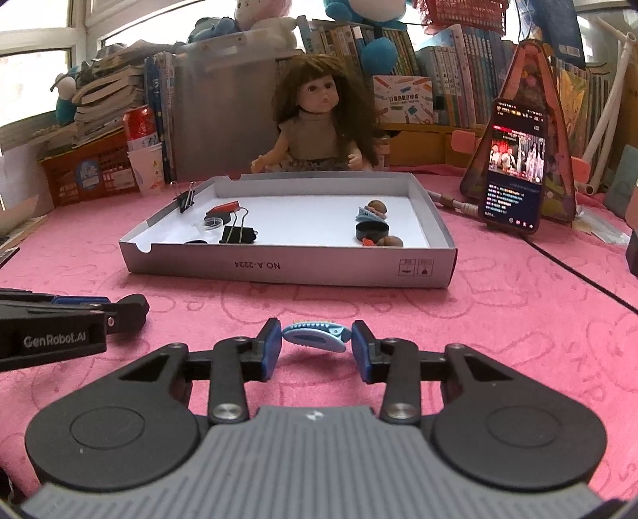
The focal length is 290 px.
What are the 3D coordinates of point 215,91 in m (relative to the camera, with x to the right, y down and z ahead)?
(-0.202, -0.331, 0.518)

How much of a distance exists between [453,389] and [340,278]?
0.16 m

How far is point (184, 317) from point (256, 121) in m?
0.45

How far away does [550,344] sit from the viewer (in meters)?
0.15

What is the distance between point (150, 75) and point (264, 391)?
64.8 centimetres

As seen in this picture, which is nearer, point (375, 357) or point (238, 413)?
point (238, 413)

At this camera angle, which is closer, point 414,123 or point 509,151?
point 509,151

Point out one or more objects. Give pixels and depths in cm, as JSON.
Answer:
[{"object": "box", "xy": [287, 271], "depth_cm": 22.9}, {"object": "light blue hair clip", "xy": [315, 337], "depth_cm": 14.1}]

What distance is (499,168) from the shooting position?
0.29m

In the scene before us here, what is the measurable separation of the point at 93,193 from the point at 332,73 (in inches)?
24.80

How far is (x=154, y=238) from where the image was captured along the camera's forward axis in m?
0.30

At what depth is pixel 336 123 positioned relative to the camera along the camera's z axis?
0.46 m

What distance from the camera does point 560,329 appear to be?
0.16 m

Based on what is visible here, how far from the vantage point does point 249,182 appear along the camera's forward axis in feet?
1.43

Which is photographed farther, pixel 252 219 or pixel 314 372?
pixel 252 219

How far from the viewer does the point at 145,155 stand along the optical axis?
0.49 meters

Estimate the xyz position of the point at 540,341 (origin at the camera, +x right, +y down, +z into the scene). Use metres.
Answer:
(0.156, 0.061, 0.155)

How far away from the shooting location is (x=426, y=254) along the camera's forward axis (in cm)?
20.6
